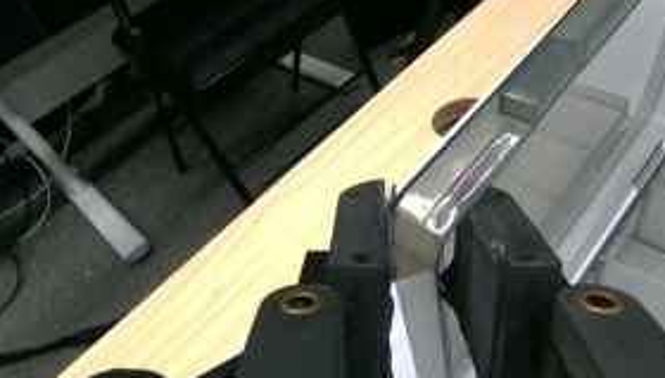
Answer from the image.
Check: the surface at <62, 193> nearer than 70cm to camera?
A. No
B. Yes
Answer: A.
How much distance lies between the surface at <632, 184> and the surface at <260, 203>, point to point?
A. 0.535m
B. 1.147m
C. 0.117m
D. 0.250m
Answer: D.
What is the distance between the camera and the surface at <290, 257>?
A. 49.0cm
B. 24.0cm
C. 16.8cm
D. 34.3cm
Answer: D.
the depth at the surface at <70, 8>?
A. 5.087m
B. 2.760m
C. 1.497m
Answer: C.
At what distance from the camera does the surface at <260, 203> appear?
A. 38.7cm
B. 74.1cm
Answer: A.
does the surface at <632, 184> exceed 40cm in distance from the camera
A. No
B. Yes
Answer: A.
